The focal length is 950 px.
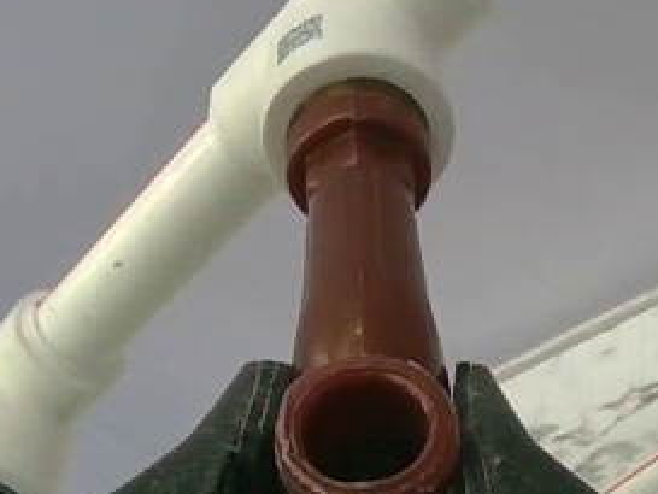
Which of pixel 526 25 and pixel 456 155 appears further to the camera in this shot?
pixel 456 155

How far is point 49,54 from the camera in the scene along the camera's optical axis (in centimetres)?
65.6

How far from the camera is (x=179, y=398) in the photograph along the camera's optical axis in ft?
3.121

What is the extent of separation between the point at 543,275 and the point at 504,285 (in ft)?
0.107

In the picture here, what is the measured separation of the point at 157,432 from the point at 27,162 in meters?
0.375

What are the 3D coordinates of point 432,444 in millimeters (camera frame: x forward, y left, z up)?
(107, -12, -23)

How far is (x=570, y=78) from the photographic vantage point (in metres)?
0.583

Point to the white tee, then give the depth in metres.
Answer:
(355, 44), 0.169 metres

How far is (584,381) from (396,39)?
566 mm

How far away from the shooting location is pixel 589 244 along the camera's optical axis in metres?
0.680

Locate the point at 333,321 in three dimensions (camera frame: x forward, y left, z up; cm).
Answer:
(12.3, -0.1, -1.0)

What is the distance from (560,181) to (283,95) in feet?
1.647

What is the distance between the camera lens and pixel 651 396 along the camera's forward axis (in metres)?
0.621

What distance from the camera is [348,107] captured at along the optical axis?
16.1cm

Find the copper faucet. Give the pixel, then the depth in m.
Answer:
[355,227], 0.138 m

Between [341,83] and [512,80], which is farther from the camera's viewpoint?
[512,80]

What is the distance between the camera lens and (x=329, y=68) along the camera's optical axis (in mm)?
168

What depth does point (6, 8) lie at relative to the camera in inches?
24.96

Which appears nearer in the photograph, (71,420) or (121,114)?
(71,420)
